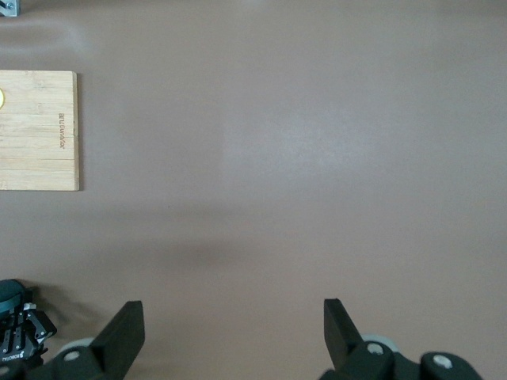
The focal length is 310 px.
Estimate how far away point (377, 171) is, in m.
0.62
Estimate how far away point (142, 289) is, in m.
0.64
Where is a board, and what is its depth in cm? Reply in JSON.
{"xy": [40, 150], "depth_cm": 60.9}
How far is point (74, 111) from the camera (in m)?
0.61
